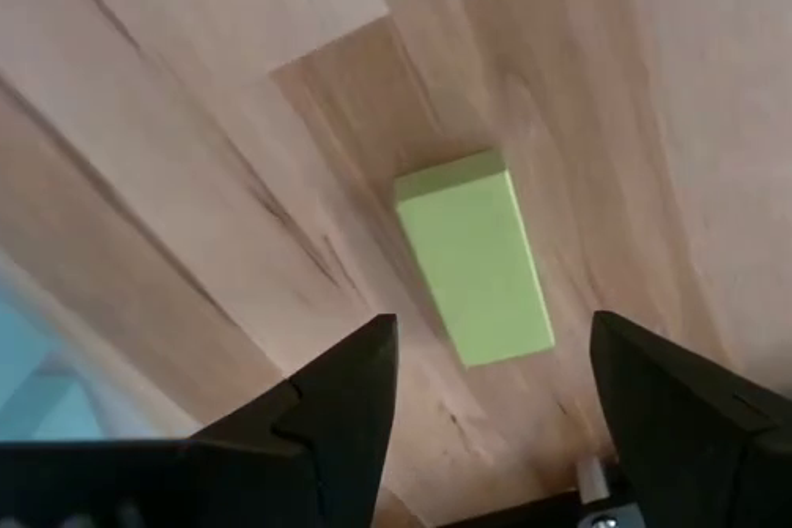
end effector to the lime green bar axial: 2.9 cm
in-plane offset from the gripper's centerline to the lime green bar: left: 0.5 cm; up: 0.6 cm
